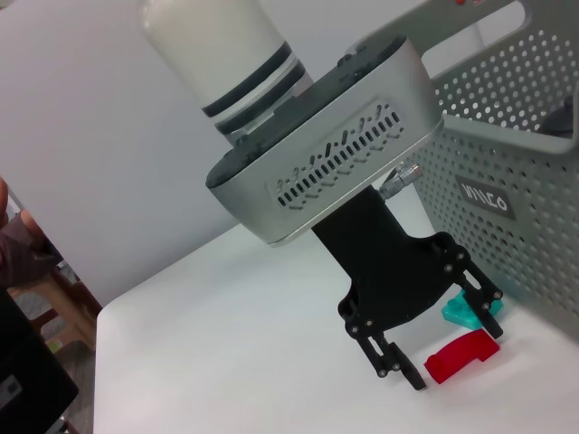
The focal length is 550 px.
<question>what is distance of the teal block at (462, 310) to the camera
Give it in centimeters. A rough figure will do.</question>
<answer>The camera is 40 cm from the teal block at (462, 310).</answer>
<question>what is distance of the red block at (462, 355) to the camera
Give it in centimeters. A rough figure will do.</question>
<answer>The camera is 36 cm from the red block at (462, 355).</answer>
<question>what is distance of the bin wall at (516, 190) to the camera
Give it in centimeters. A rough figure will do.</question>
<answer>The camera is 30 cm from the bin wall at (516, 190).</answer>
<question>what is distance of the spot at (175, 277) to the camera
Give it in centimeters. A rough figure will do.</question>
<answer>The camera is 71 cm from the spot at (175, 277).</answer>
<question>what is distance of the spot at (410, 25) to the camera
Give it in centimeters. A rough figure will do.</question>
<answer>The camera is 47 cm from the spot at (410, 25).</answer>
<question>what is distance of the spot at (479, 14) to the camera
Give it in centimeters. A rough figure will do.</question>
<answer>The camera is 48 cm from the spot at (479, 14).</answer>
